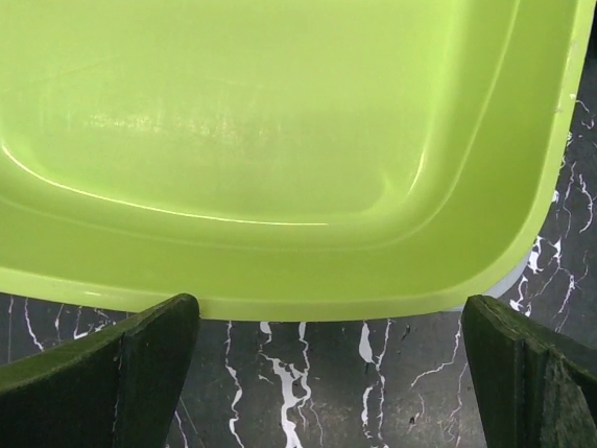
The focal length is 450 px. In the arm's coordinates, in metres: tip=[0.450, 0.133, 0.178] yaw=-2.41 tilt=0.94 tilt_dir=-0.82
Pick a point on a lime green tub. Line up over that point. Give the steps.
Lime green tub: at (278, 157)
Spot straight below the gripper: (333, 300)
Error right in the image ~ -0.032 m
Error up in the image ~ 0.072 m
Image right, in the arm's axes = (cos(yaw), sin(yaw)) = (cos(-2.41), sin(-2.41)) = (-0.744, -0.668)
Image up, in the arm's axes = (-sin(yaw), cos(yaw)) = (0.668, -0.744)
Move = error right * image right + error up * image up = -0.032 * (-0.744, -0.668) + 0.072 * (0.668, -0.744) = (0.072, -0.032) m
New position = tip + move = (0.450, 0.133) + (0.072, -0.032) = (0.522, 0.101) m
Length of the move = sqrt(0.072**2 + (-0.032)**2) = 0.079 m
Already lined up (within 0.02 m)? 0.079 >= 0.02, so no
